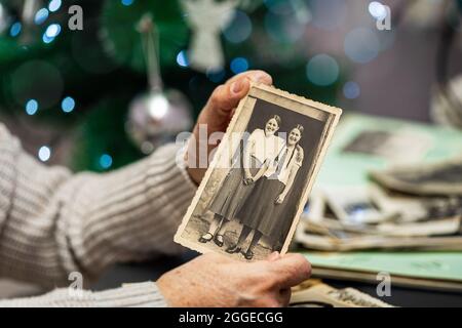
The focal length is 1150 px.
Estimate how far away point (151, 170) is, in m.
1.033
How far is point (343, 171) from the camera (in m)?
1.277
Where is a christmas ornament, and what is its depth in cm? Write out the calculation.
Position in the image: (157, 101)
Endpoints: (150, 14), (159, 145)
Apparent size = sqrt((159 - 150)**2 + (145 - 14)**2) = 131 px
Actual size ~ 14.3 cm
Distance from the camera = focal length * actual size / apparent size = 1150 * 14.3 / 131 = 125.5 cm
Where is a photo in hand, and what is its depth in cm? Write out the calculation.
Position in the image: (259, 175)
Endpoints: (216, 251), (306, 99)
Apparent size = sqrt((306 - 216)**2 + (251 - 99)**2) = 177 px
Actual size ~ 12.8 cm
Distance from the camera = focal length * actual size / apparent size = 1150 * 12.8 / 177 = 83.2 cm
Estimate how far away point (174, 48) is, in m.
1.225
